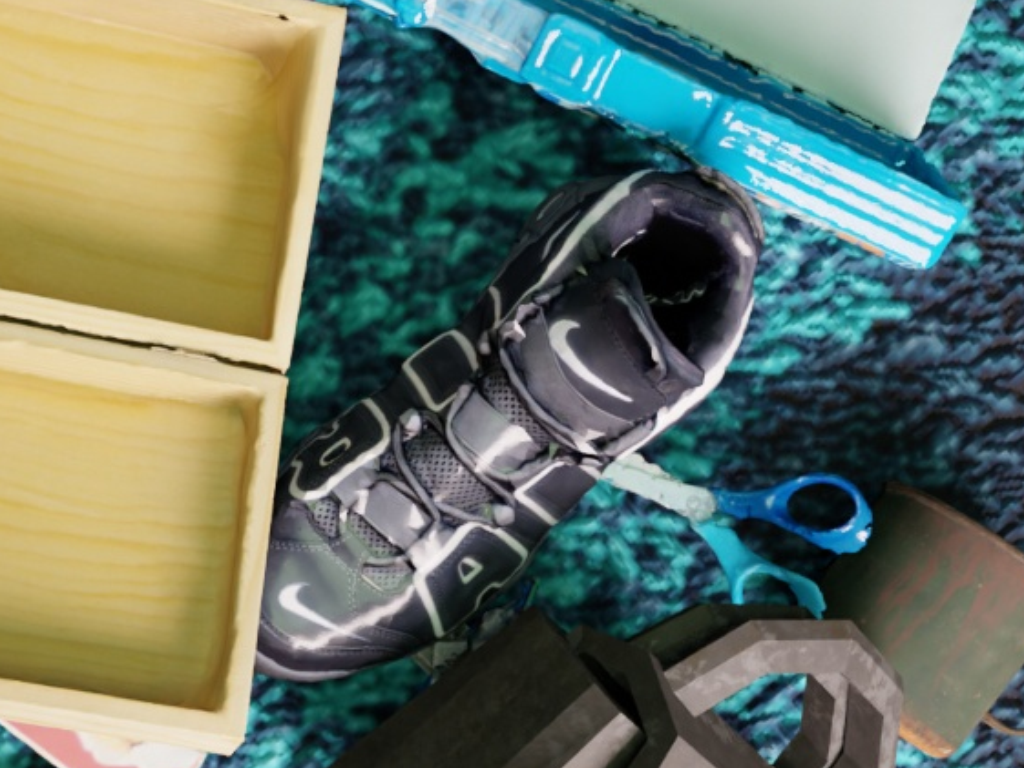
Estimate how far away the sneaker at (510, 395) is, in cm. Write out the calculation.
Edge pixels: (258, 669), (743, 191)
True span across the view: about 24.3 cm
Apparent span = sqrt((743 - 258)^2 + (669 - 191)^2) = 681 px
Focal length: about 1670 px
Depth = focal length * true span / apparent span = 1670 * 24.3 / 681 = 59.6 cm
